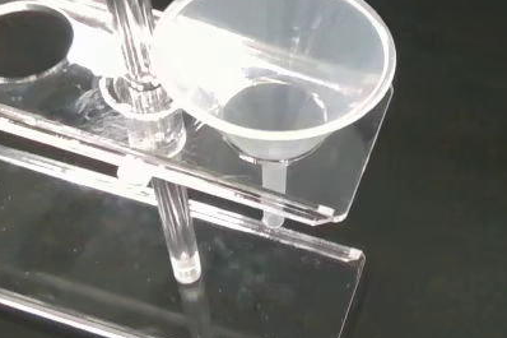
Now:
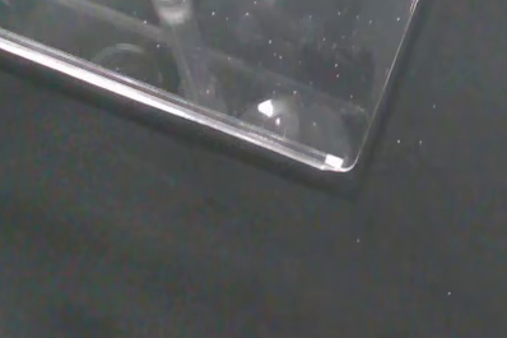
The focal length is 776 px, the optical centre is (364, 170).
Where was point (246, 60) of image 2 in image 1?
[242, 320]
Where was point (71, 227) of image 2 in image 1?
out of view
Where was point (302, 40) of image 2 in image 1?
[281, 304]
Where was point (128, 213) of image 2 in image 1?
out of view
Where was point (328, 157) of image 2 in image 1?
out of view
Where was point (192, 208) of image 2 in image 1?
out of view
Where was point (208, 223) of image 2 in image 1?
out of view
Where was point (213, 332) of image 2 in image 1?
out of view
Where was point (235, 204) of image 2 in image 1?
out of view
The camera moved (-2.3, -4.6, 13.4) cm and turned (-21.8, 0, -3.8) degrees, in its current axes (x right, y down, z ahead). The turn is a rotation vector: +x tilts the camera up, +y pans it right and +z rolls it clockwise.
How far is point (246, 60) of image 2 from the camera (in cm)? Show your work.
Same point in image 1: (242, 320)
Lens distortion: small
Without the rotation = (242, 320) rotated by (21.8, 0, 3.8) degrees = (242, 13)
Shift in y = 13 - 60 = -47 px
Pixels from centre = 13 - 170 = -157 px
Depth = (focal length × move down - pixels from centre × move ahead) / shift = (776 × (-4.6) - (-157) × 13.4) / (-47) = (-3569.6 - (-2103.8)) / (-47) = -1465.8 / (-47) = 31.2 cm
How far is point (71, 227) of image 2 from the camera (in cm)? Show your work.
Same point in image 1: out of view, so can't triangulate
Depth by eye ≈ 29.7 cm
